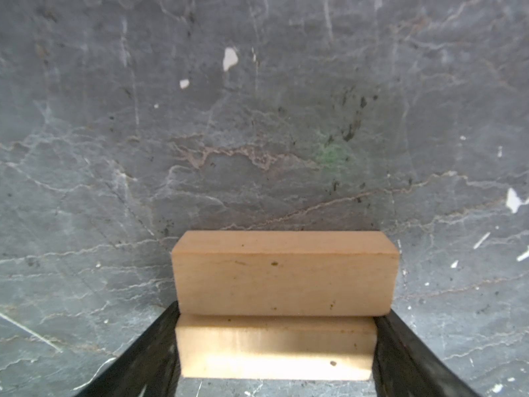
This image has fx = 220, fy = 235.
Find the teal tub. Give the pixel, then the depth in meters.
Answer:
This image doesn't seem to have a teal tub in it.
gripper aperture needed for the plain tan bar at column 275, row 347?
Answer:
0.023 metres
